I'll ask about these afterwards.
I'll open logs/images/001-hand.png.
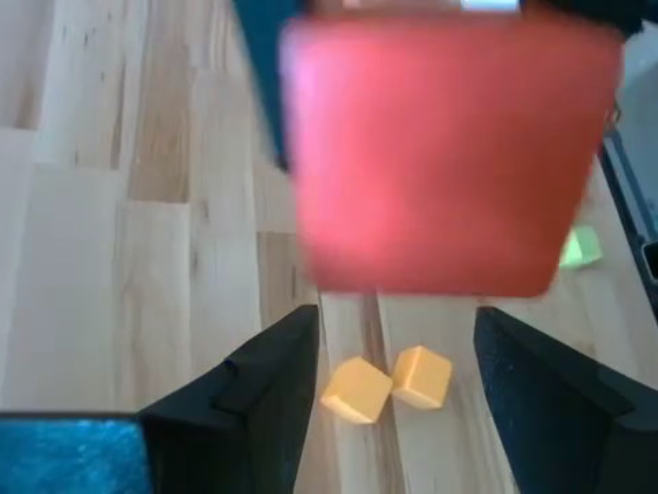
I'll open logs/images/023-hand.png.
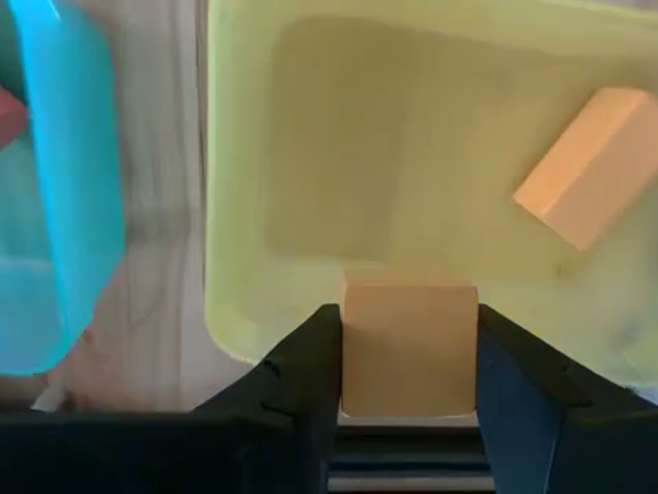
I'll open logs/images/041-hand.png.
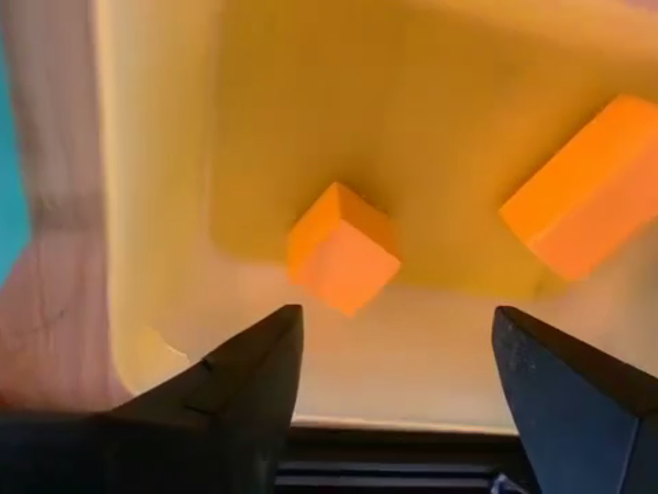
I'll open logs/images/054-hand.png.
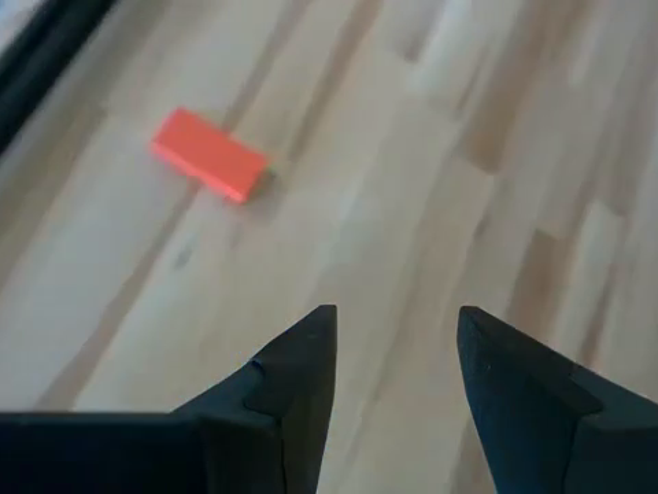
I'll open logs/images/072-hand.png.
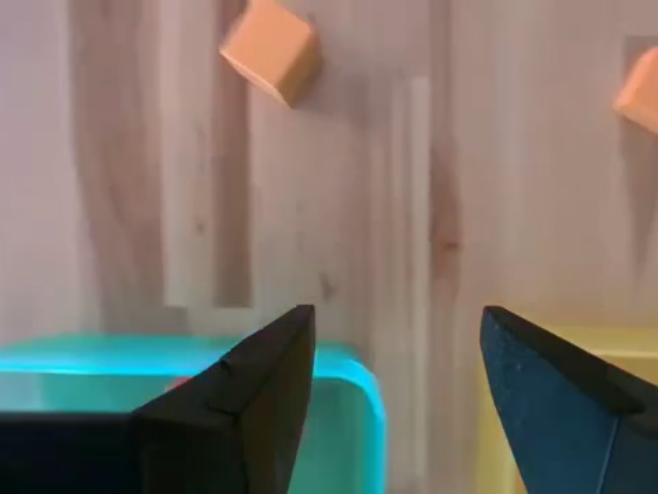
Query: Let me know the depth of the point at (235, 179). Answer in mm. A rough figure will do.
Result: about 225 mm
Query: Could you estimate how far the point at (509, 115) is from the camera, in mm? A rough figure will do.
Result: about 212 mm
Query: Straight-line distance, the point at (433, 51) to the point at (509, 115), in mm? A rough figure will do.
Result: about 48 mm
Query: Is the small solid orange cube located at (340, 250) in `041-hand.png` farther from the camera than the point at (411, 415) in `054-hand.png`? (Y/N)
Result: N
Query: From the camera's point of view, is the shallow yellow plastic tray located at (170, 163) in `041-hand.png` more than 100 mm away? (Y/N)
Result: Y
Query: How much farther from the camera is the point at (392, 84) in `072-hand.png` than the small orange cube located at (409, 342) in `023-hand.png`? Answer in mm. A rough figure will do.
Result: 124 mm
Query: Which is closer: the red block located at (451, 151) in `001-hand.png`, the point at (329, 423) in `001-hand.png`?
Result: the red block located at (451, 151) in `001-hand.png`
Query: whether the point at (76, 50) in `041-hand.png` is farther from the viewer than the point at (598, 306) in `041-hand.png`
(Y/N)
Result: N
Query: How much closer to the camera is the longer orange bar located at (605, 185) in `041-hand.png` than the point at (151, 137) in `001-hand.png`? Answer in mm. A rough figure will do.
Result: 178 mm
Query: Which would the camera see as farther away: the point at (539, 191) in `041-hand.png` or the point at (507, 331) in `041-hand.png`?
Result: the point at (539, 191) in `041-hand.png`
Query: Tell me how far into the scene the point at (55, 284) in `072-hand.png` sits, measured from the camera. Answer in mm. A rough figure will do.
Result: about 236 mm
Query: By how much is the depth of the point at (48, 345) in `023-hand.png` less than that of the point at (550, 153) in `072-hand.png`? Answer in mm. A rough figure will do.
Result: 46 mm
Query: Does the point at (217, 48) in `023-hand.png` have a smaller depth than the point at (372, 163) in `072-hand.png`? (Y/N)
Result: Y
